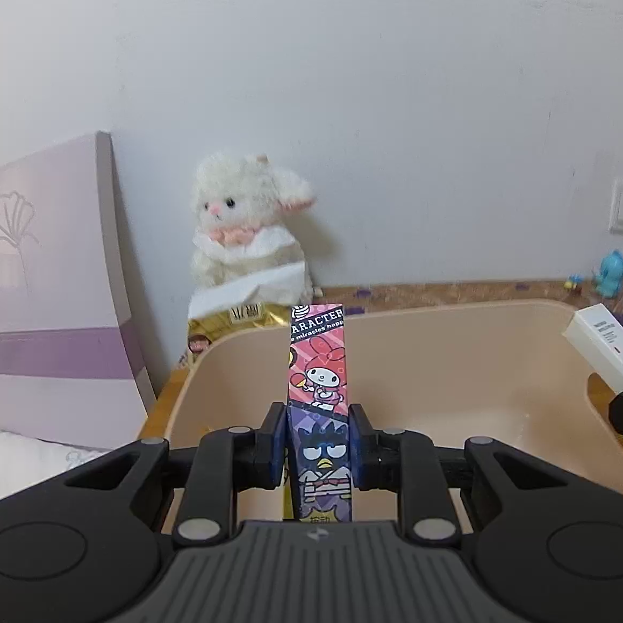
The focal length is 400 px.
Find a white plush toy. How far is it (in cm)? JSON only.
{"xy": [241, 199], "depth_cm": 45.7}
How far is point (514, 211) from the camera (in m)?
0.55
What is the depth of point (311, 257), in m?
0.60
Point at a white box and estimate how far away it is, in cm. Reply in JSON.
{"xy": [596, 333], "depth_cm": 15.1}
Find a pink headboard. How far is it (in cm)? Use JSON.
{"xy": [11, 330], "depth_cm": 58.5}
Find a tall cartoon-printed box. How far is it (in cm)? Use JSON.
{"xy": [318, 447], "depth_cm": 13.0}
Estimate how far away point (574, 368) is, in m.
0.28
